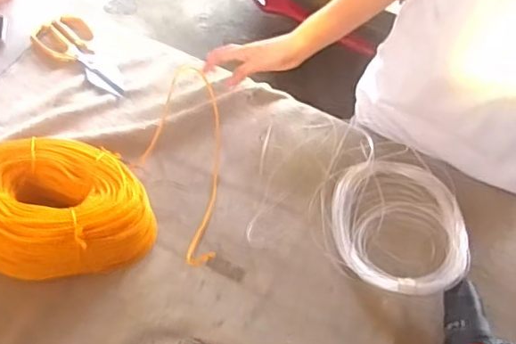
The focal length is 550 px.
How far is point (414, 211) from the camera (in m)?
0.655
